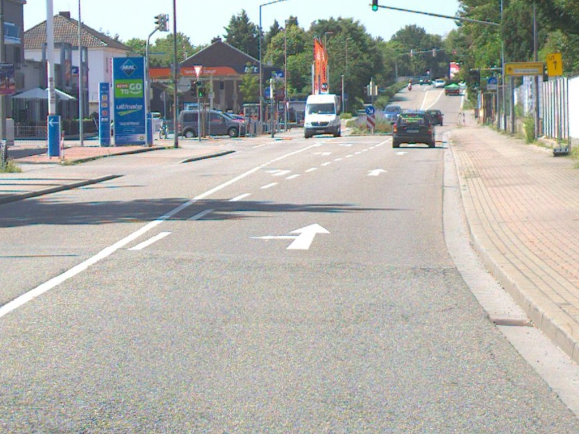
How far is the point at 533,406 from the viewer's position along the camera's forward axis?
11.8 m

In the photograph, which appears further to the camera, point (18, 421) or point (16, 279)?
point (16, 279)

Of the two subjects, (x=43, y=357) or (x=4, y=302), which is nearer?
(x=43, y=357)

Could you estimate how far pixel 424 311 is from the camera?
17.4 metres

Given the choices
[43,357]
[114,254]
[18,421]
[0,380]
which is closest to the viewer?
[18,421]

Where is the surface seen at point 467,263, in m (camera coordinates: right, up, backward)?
(1.72, -0.45, -21.98)

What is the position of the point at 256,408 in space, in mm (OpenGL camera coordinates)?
(-171, -984, -11757)

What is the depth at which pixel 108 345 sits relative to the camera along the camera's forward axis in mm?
14850

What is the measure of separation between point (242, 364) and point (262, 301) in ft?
14.3

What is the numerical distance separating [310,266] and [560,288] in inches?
163

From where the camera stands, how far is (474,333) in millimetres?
15683

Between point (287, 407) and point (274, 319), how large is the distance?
15.8ft

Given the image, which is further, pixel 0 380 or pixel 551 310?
pixel 551 310

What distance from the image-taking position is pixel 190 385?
12.7 meters

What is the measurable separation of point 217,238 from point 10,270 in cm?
479

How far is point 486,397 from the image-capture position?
12.3 metres

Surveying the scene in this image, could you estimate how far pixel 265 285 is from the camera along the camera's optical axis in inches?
773

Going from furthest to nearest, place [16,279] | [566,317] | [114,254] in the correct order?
[114,254] > [16,279] > [566,317]

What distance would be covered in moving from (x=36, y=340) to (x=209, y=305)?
272 cm

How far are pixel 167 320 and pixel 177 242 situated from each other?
9320 millimetres

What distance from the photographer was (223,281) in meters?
20.1

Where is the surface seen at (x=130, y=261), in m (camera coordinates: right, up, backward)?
(-1.60, -0.44, -22.77)

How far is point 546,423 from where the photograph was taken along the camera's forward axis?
11.2 meters
